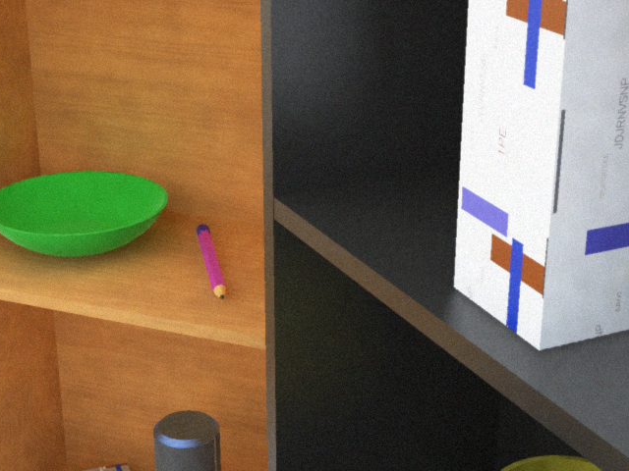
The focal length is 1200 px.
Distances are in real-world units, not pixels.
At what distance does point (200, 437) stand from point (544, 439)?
1.090 ft

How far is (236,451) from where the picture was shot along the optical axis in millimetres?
1068

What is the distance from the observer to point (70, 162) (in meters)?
1.021

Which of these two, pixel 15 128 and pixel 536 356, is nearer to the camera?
pixel 536 356

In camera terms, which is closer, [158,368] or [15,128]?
[15,128]

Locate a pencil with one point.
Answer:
(211, 261)

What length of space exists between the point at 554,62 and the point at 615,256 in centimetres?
8.5

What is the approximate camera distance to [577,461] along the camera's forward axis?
592 mm

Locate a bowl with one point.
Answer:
(76, 211)

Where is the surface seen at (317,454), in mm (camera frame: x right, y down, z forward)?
(2, 126, 687)

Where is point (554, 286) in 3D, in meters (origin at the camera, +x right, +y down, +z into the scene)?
(0.090, 0.019, 0.451)

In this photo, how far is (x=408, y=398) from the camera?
704 mm

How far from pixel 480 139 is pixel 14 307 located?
2.129 feet

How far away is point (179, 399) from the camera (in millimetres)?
1070

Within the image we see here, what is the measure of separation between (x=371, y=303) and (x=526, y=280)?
0.704 ft

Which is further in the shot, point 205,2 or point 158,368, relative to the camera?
point 158,368

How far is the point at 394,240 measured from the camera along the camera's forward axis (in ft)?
1.840

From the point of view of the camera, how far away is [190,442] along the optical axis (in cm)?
94.0

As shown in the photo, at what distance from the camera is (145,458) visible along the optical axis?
43.71 inches
